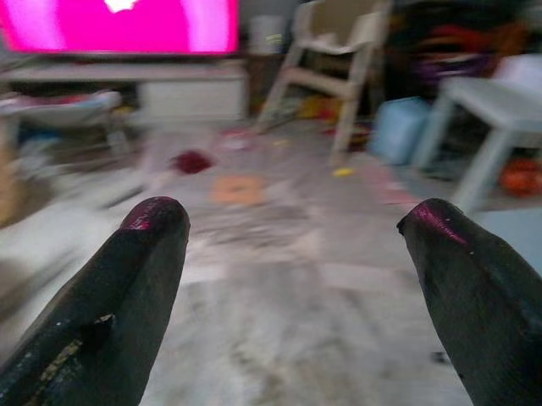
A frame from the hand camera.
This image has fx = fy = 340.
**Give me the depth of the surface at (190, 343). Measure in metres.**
0.935 metres from the camera.

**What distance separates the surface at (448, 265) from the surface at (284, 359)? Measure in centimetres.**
Approximately 93.5 centimetres.

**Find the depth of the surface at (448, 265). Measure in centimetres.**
It's roughly 8.0 centimetres from the lens.

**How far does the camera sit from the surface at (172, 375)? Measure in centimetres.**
Roughly 87.1 centimetres.

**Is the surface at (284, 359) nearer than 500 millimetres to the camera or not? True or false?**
False.

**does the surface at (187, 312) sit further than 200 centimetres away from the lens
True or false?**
False.

